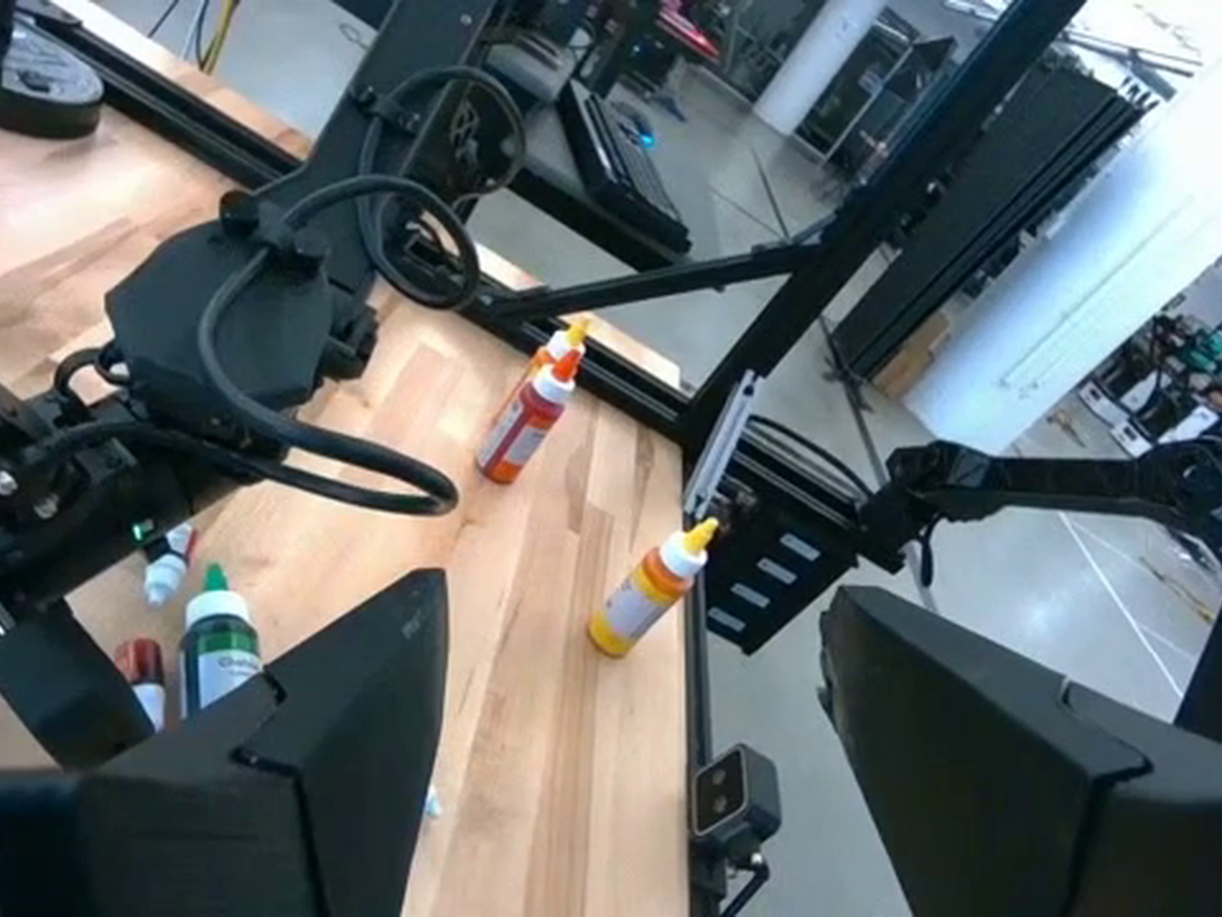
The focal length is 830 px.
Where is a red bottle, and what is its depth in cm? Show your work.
Location: (530, 411)
Edge pixels: (486, 477), (575, 349)
Size in the image = sqrt((575 - 486)^2 + (477 - 349)^2) = 156 px
Physical size ≈ 11.4 cm
Distance from the camera = focal length * physical size / size in the image = 830 * 11.4 / 156 = 60.7 cm
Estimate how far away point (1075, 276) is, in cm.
357.3
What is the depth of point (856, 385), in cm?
391.2
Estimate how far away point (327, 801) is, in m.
0.062
